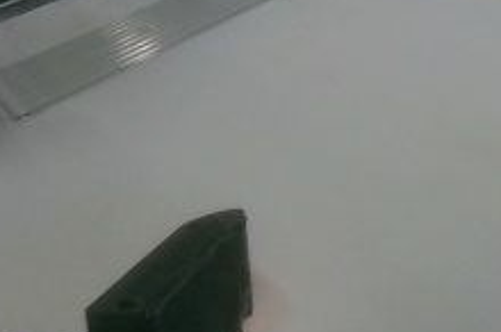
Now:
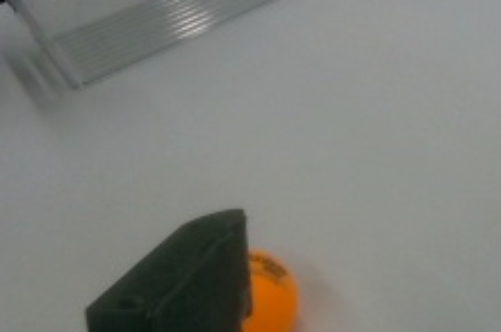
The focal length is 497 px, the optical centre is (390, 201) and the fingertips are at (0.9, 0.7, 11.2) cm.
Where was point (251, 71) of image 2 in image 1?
[192, 93]
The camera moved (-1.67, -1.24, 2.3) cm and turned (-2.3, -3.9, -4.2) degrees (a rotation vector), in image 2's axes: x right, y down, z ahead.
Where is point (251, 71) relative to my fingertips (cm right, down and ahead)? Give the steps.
Same point in image 1: (192, 93)
Lens distortion: small
With the camera's turn undone = (192, 93) rotated by (2.3, 3.9, 4.2) degrees = (237, 62)
Disparity in x = 237 - 251 = -14 px
Pixels from centre = 237 - 390 = -153 px
Depth = (focal length × move right - pixels from centre × move ahead) / disparity = (497 × (-1.67) - (-153) × 2.3) / (-14) = (-829.99 - (-351.9)) / (-14) = -478.09 / (-14) = 34.1 cm
Right of the camera = (x - centre x) × depth / focal length = (251 - 390) × 34.1 / 497 = -9.5 cm
Down from the camera = (y - centre y) × depth / focal length = (71 - 201) × 34.1 / 497 = -8.9 cm
From the fingertips = (right, down, depth) - fingertips = (-9.5, -8.9, 34.1) - (0.9, 0.7, 11.2) = (-10.4, -9.6, 22.9) cm
Between the fingers? no
